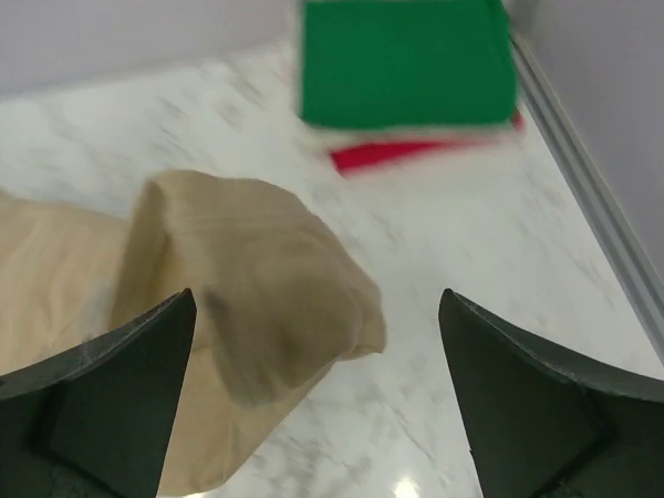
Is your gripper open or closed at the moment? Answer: Open
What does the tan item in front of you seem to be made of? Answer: Soft fabric
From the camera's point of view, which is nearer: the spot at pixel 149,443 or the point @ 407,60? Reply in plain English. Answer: Closer: the spot at pixel 149,443
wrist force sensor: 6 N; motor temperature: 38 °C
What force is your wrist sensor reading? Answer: My wrist force sensor is reading 6 N.
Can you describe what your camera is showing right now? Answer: A piece of tan fabric lies bunched up on a pale marbled surface between two dark gripper fingers, with a green item stacked on top of red and whitish ones behind it.
